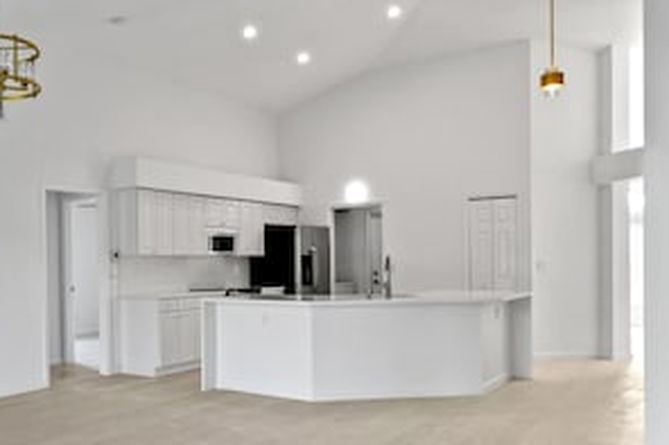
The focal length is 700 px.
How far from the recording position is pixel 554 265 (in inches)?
372

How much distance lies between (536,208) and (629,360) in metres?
2.14

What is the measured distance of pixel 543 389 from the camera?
7160 millimetres

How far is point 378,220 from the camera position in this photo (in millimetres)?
10637

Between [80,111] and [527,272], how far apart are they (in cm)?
568

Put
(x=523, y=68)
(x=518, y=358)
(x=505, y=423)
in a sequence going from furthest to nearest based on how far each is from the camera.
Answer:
1. (x=523, y=68)
2. (x=518, y=358)
3. (x=505, y=423)

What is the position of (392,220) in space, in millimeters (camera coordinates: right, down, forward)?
(727, -6, 10060)

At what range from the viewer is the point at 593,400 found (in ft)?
21.8

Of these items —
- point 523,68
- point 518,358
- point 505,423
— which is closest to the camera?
point 505,423

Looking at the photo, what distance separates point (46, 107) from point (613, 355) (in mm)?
7353

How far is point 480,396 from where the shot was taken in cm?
665

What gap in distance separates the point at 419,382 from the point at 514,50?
4773mm

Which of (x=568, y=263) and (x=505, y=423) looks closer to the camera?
(x=505, y=423)

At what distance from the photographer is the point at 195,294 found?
8300 mm

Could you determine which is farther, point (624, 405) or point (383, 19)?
point (383, 19)

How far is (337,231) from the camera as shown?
10.8 m

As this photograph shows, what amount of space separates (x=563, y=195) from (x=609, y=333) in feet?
5.84

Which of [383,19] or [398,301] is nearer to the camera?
[398,301]

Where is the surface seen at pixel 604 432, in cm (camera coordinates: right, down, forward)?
(191, 155, 548)

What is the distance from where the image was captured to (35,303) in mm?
6635

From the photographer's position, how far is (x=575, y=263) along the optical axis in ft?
31.2

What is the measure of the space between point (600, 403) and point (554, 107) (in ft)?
13.8

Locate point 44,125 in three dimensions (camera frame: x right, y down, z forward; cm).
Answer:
(-300, -102, 685)
